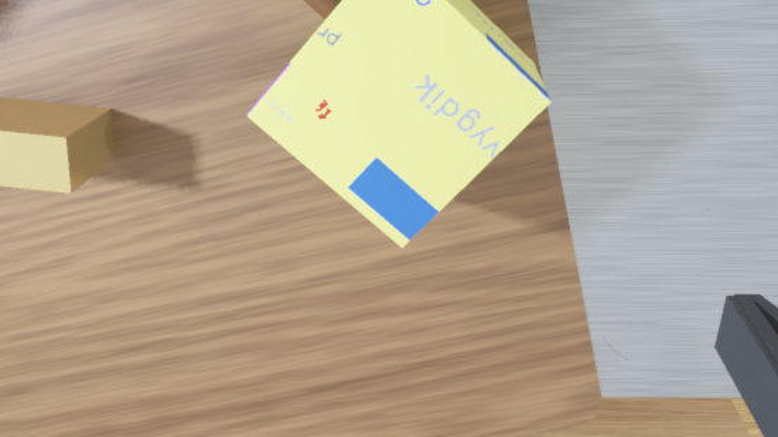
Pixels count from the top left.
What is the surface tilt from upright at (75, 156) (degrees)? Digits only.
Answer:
0
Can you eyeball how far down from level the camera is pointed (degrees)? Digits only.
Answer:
67
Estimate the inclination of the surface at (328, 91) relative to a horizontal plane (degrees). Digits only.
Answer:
0
